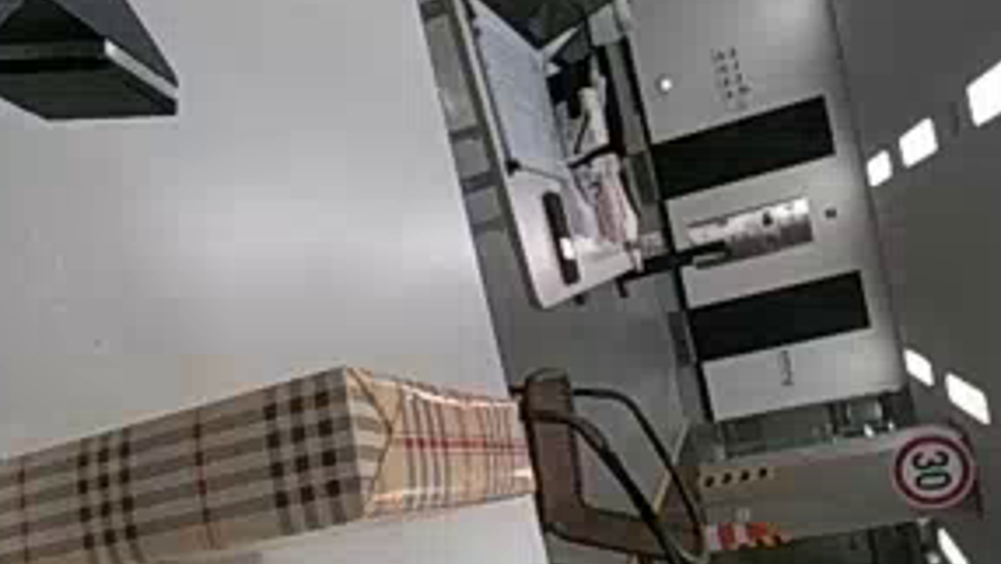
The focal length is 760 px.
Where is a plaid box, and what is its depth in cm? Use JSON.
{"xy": [169, 488], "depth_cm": 15.9}
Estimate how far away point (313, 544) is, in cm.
30.7
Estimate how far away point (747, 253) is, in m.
9.560
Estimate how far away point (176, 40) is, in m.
0.293
